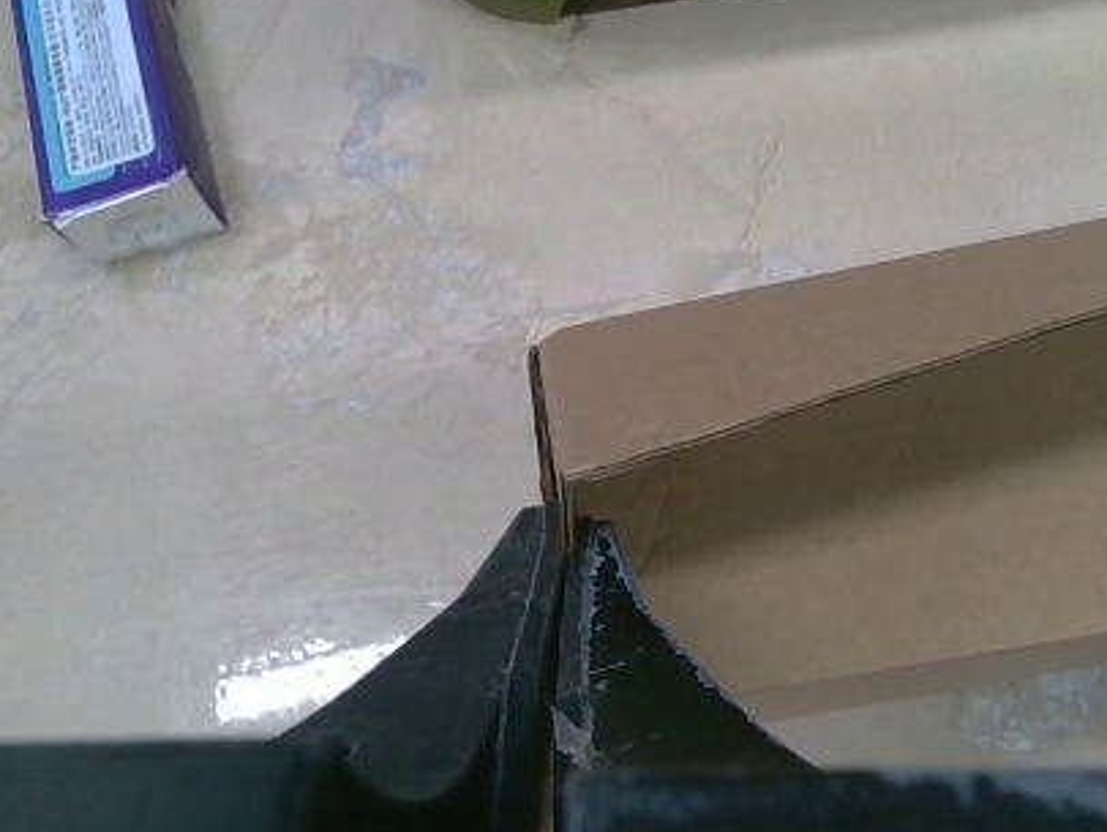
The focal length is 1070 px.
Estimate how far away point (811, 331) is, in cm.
16.3
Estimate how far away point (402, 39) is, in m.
0.417
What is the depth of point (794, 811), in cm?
3.2
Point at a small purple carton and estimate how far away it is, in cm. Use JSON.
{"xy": [124, 162], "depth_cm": 35.4}
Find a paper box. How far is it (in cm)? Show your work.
Pixel: (1086, 443)
Endpoints: (1000, 241), (1077, 663)
Size in pixels = √((1077 − 1000)² + (663 − 241)²) = 429 px
Actual size ≈ 6.9 cm
Depth = focal length × actual size ÷ size in pixels = 1070 × 6.9 ÷ 429 = 17.2 cm
